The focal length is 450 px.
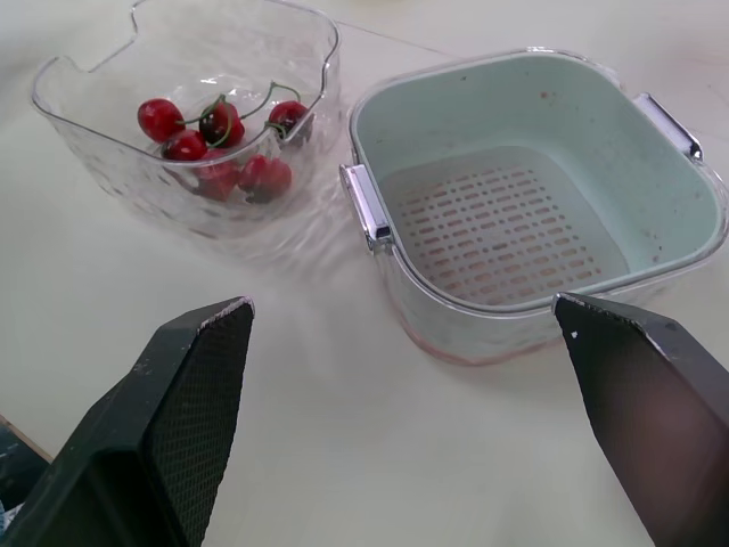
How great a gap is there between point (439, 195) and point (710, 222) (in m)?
0.14

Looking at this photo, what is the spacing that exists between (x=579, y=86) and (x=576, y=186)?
0.06m

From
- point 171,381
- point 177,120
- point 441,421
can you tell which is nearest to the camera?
point 171,381

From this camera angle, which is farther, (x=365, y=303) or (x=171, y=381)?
(x=365, y=303)

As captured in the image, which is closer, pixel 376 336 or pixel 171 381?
pixel 171 381

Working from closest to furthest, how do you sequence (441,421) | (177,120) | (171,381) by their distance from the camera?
1. (171,381)
2. (441,421)
3. (177,120)

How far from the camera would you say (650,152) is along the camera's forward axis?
228mm

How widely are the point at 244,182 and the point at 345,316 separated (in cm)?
10.4

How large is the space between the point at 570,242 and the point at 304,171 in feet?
0.56

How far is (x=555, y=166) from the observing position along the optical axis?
0.29 metres

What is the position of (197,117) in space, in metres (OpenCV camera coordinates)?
(-0.117, -0.109, 0.308)

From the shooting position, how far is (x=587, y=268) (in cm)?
25.3

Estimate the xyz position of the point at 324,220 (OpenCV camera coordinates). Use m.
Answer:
(-0.027, -0.034, 0.280)

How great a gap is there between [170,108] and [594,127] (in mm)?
267

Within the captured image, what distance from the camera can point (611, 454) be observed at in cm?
7.9

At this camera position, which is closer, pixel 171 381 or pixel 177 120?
pixel 171 381

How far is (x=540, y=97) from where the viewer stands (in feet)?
0.90

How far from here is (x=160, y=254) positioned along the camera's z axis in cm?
27.9

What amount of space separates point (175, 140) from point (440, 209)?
17.7 cm

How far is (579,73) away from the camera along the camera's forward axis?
0.25m

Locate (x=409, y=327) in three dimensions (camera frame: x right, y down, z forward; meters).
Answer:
(0.023, 0.028, 0.240)

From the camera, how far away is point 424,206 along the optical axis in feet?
0.93

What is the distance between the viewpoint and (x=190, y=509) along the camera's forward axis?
0.07 m
